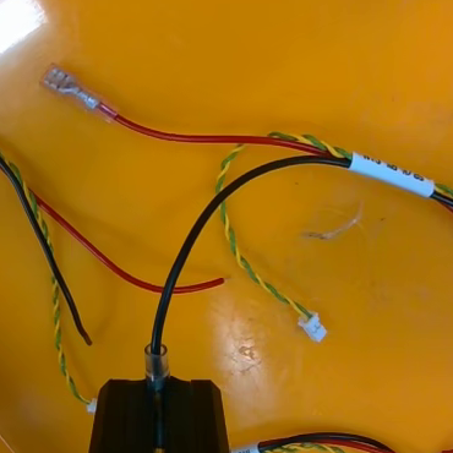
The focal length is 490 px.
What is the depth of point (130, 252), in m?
0.155
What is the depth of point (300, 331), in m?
0.155
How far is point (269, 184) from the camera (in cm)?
13.9
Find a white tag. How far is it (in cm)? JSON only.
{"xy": [360, 164], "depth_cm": 12.9}
